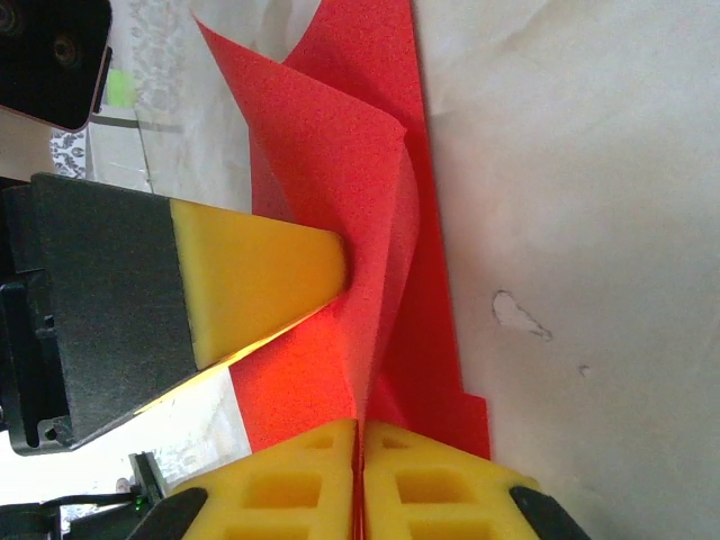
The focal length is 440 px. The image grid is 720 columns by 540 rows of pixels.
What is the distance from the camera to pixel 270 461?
0.235 ft

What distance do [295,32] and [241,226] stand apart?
0.256ft

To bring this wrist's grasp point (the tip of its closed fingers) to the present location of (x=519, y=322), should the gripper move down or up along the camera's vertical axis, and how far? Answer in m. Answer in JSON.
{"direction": "up", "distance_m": 0.027}

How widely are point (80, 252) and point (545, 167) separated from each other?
0.282 feet

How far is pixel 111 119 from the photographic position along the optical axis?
0.395 meters

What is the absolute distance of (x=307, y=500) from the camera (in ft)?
0.229

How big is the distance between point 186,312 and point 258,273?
1.6 cm

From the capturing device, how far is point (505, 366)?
2.99 inches

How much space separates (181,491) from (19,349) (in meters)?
0.063

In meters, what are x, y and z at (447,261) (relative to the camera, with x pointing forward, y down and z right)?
(0.087, -0.003, 0.017)

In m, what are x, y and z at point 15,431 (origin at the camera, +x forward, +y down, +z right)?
(0.100, 0.036, -0.079)

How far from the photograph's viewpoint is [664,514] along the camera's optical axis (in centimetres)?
5.6

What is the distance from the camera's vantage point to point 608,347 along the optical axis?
0.201 feet

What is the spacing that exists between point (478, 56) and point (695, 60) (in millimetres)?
35

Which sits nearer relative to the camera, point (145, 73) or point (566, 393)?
point (566, 393)

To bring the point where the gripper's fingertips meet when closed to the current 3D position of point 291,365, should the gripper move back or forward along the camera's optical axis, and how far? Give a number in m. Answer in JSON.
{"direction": "forward", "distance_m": 0.041}

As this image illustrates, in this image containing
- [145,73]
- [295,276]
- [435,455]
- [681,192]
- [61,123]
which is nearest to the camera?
[681,192]

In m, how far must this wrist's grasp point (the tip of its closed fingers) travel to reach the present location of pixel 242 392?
0.081

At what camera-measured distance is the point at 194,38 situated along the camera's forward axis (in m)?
0.234

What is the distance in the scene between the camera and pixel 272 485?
0.070m

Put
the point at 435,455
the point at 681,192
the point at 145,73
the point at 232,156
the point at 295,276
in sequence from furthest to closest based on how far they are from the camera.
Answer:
the point at 145,73
the point at 232,156
the point at 295,276
the point at 435,455
the point at 681,192

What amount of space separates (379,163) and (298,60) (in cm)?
5.7

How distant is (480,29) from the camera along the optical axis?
0.252 ft

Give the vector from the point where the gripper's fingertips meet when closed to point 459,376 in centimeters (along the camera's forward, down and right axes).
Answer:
(-0.9, -1.6, 1.8)

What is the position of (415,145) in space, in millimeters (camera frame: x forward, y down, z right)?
(91, -26, 11)

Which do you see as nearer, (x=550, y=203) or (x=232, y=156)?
(x=550, y=203)
